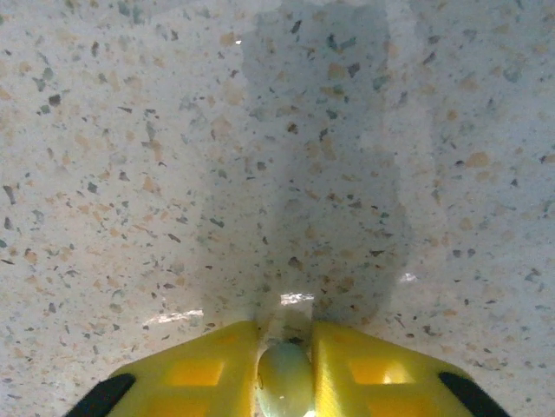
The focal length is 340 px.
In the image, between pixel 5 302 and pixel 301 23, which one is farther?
pixel 5 302

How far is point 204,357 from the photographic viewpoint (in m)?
0.070

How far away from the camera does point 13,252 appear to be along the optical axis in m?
0.089

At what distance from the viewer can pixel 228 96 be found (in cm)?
7.0

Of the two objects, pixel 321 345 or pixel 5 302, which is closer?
pixel 321 345

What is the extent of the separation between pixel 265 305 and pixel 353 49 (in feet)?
0.207

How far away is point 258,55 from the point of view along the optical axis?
0.218ft

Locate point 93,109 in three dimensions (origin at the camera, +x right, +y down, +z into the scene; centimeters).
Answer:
(-4.0, -2.2, 7.3)

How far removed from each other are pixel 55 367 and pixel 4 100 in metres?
0.079

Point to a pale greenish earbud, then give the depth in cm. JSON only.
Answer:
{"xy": [284, 380], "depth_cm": 8.5}

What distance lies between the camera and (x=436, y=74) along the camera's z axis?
0.215ft

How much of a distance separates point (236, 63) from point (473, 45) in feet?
0.149

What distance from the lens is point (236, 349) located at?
72mm

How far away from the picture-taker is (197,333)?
94mm

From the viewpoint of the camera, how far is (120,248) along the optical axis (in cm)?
8.6

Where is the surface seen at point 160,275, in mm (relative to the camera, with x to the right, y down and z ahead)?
(-31, 17, 88)
